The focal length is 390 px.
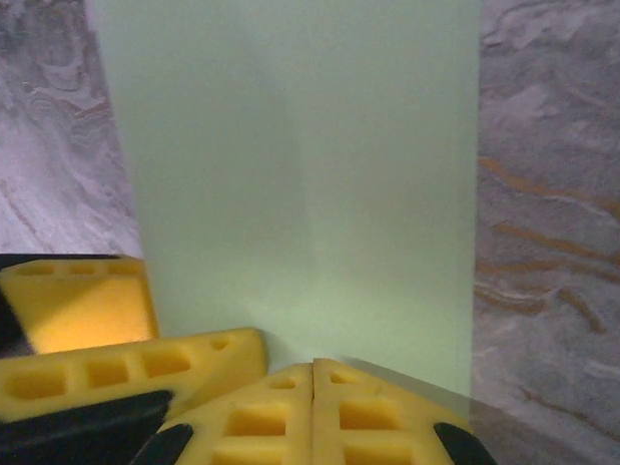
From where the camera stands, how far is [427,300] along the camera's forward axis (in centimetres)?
8.1

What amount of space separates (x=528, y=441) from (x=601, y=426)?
0.046 feet

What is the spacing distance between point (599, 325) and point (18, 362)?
0.346ft

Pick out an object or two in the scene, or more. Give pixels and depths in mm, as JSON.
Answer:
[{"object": "paper", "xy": [307, 172], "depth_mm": 91}]

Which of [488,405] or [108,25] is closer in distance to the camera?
[488,405]

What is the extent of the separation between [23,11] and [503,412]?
23.3cm

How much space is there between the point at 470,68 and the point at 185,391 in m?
0.08

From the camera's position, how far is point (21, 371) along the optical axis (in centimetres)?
7.5

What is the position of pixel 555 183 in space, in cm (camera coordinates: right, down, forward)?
(3.8, -0.8, 6.1)

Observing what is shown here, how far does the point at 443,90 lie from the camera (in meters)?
0.07

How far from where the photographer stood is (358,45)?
7.6 centimetres

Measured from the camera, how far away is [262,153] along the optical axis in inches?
3.81

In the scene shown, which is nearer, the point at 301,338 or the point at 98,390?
the point at 98,390

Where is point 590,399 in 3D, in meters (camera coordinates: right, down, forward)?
(0.048, 0.028, 0.066)

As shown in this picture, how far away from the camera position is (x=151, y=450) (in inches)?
2.25

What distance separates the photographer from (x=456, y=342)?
79 mm

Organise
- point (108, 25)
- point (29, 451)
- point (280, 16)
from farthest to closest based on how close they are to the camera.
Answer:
point (108, 25), point (280, 16), point (29, 451)

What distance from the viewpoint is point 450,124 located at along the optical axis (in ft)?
0.23
